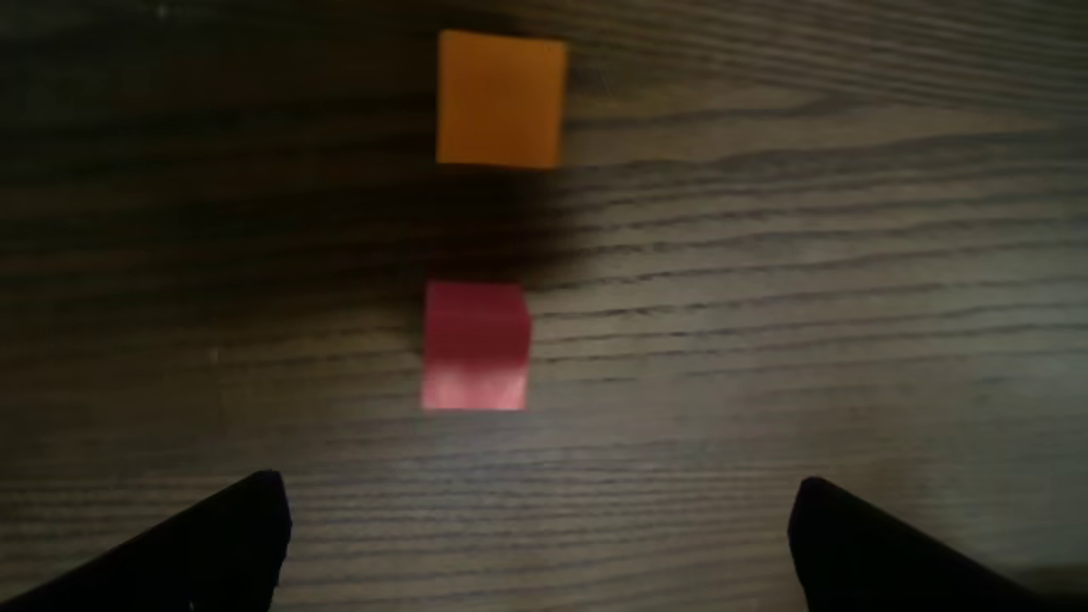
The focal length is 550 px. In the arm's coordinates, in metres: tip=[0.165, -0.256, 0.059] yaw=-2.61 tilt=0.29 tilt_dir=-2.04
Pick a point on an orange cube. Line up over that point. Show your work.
Orange cube: pixel (500, 70)
Where the gripper would land: (503, 404)
Error right in the image ≈ 0.001 m
Error up in the image ≈ 0.075 m
Image right, in the arm's axes = (cos(yaw), sin(yaw)) = (cos(-2.61), sin(-2.61)) = (-0.862, -0.507)
Image up, in the arm's axes = (-sin(yaw), cos(yaw)) = (0.507, -0.862)
Move = error right * image right + error up * image up = 0.001 * (-0.862, -0.507) + 0.075 * (0.507, -0.862) = (0.037, -0.065) m
Target = tip + move = (0.165, -0.256) + (0.037, -0.065) = (0.202, -0.321) m
Distance to move = sqrt(0.037^2 + (-0.065)^2) = 0.075 m
Lined up before moving (within 0.02 m)? 0.075 >= 0.02, so no
